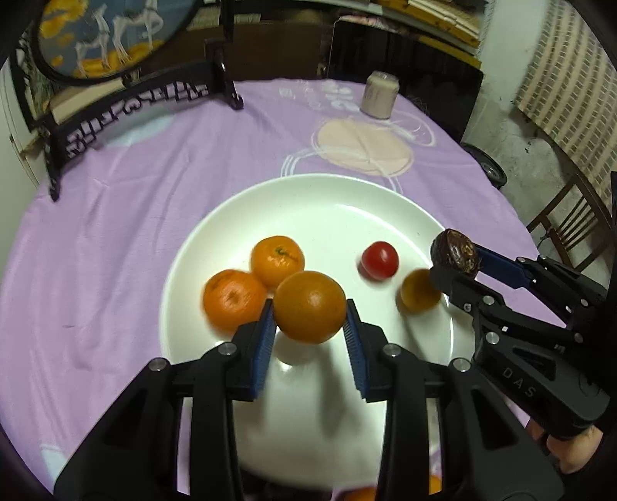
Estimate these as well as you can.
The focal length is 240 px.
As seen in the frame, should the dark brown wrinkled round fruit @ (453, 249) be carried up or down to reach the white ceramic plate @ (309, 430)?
Down

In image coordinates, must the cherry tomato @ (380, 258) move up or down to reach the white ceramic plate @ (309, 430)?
Down

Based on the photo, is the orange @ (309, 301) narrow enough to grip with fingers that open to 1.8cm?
No

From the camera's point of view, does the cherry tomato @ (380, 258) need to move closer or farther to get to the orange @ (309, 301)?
Closer

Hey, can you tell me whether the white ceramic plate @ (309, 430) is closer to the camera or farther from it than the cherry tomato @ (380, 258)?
Closer

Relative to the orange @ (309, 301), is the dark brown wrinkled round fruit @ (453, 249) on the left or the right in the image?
Right

